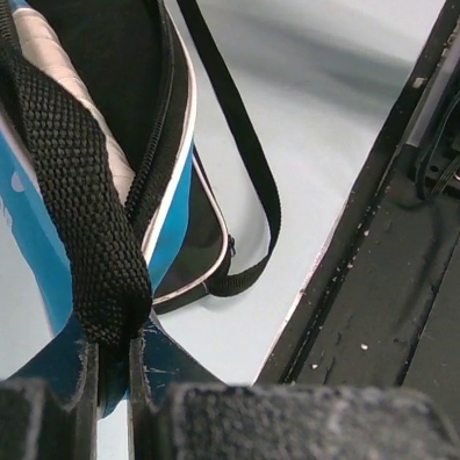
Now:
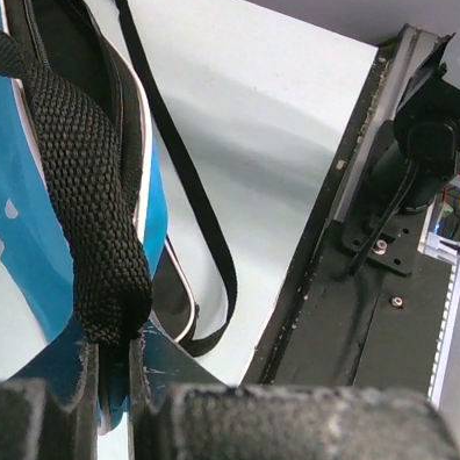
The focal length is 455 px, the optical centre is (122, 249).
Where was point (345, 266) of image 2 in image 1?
[419, 196]
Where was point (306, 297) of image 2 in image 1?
[366, 233]
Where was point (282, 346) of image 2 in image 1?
[335, 289]
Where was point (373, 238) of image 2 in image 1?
[456, 164]
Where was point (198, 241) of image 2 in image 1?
[239, 171]
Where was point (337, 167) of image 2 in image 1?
[414, 86]
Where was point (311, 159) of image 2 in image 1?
[384, 75]
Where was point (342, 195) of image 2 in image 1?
[418, 116]
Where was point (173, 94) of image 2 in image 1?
[217, 11]
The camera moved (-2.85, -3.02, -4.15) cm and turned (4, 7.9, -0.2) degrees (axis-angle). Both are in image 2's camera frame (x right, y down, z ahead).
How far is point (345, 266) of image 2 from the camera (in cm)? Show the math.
Same point in image 1: (419, 196)
Lens distortion: small
With the camera's turn undone = (419, 196) rotated by (-4, -7.9, 0.2) degrees = (335, 232)
Parallax in y = 232 − 266 = -34 px
Pixels from centre = 232 − 249 = -17 px
Depth = (focal length × move down − pixels from centre × move ahead) / parallax = (455 × (-3.02) − (-17) × (-4.15)) / (-34) = (-1374.1 − 70.55) / (-34) = -1444.65 / (-34) = 42.5 cm
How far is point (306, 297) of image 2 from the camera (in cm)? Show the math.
Same point in image 1: (366, 233)
Lens distortion: small
With the camera's turn undone = (366, 233) rotated by (-4, -7.9, 0.2) degrees = (290, 266)
Parallax in y = 266 − 297 = -31 px
Pixels from centre = 266 − 249 = 17 px
Depth = (focal length × move down − pixels from centre × move ahead) / parallax = (455 × (-3.02) − 17 × (-4.15)) / (-31) = (-1374.1 − (-70.55)) / (-31) = -1303.55 / (-31) = 42.0 cm
